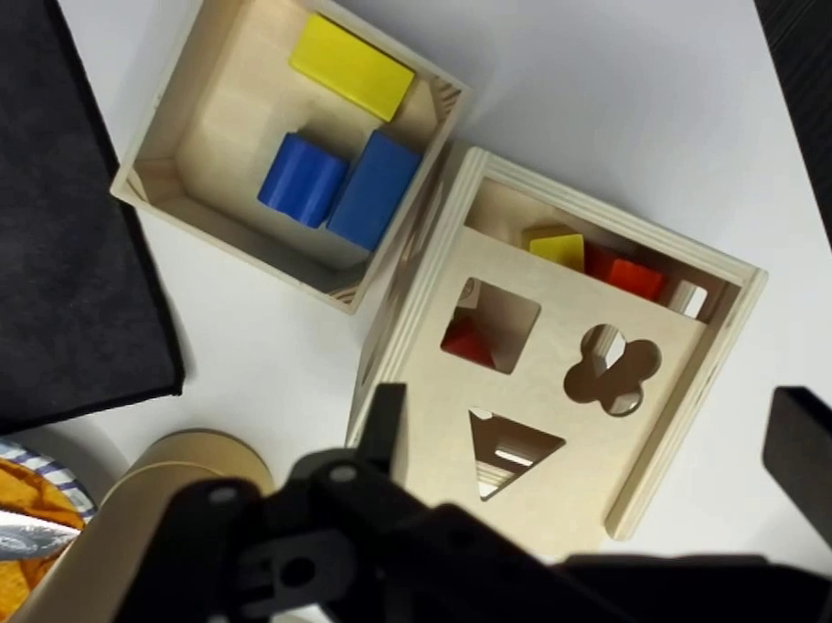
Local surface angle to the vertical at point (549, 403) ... 84 degrees
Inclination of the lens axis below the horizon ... 74 degrees
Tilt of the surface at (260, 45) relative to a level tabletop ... 2 degrees
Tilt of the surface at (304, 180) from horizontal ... 5 degrees
